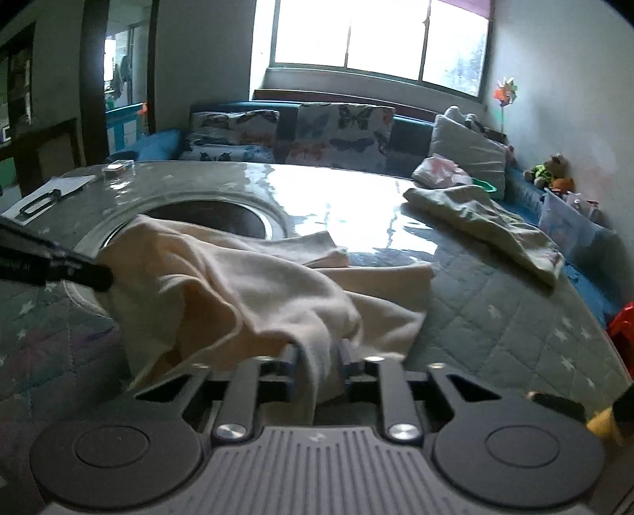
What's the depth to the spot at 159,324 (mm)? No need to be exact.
About 164 mm
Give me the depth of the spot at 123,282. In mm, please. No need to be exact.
About 170 mm
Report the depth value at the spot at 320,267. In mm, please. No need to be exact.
About 273 mm
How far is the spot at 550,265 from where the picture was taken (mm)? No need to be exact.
About 350 mm
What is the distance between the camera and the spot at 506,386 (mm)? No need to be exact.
About 207 mm
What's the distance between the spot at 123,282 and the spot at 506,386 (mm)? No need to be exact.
About 315 mm
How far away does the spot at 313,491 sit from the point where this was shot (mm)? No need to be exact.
About 40 mm
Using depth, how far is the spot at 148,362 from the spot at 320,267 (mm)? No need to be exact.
About 170 mm
